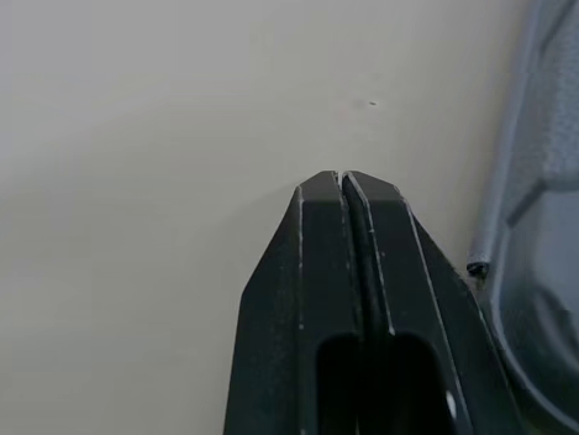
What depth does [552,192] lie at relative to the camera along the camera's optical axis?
0.066 meters

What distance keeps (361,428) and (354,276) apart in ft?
0.070

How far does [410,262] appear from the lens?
64 mm

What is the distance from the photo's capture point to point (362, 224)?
0.069 metres

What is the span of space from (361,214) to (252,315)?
0.072ft

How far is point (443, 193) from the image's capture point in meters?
0.088

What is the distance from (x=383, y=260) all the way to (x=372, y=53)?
77mm

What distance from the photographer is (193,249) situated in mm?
100

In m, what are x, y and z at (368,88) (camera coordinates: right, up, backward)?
(0.019, 0.031, -0.116)

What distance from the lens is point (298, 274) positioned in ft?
0.204

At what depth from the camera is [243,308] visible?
6.3cm

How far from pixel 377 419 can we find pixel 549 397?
0.073 ft

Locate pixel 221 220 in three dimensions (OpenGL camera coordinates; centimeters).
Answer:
(-1.4, -0.1, -10.3)

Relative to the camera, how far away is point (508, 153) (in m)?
0.087

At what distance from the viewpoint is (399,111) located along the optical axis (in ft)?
0.353

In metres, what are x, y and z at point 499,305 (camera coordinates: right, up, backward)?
(0.028, -0.012, -0.063)
